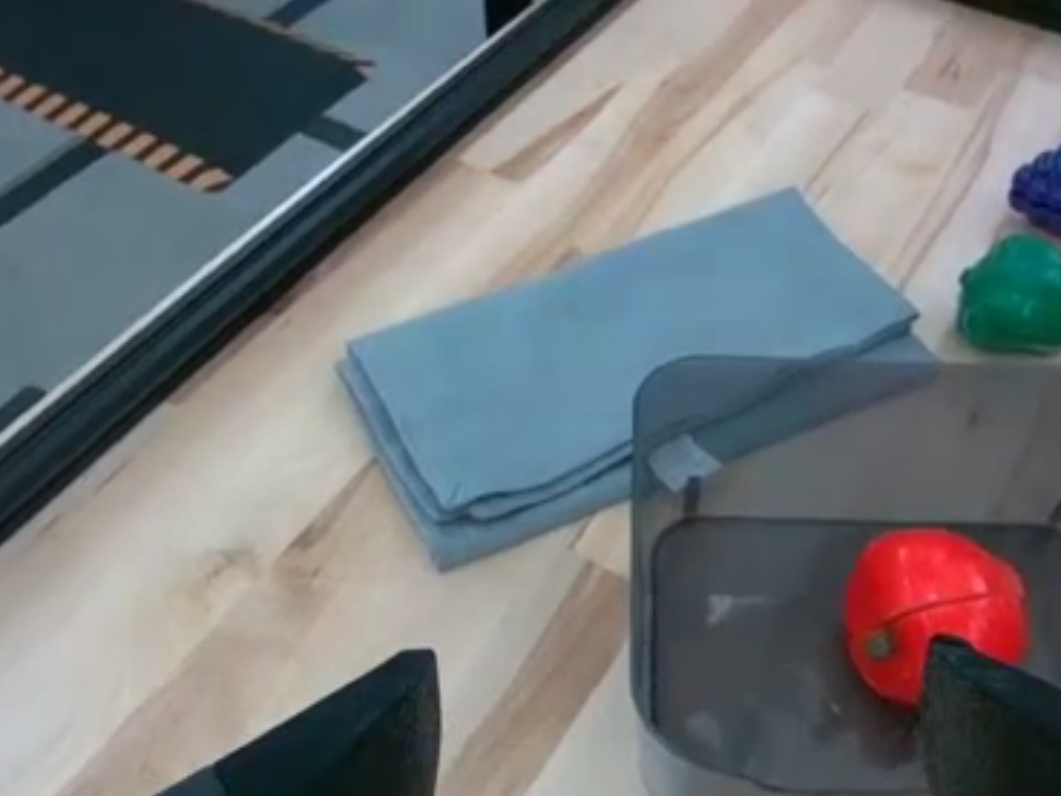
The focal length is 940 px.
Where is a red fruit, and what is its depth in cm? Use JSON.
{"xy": [935, 607], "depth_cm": 29.2}
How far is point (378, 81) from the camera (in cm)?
205.3
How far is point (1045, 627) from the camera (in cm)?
34.1
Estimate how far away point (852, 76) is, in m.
0.540
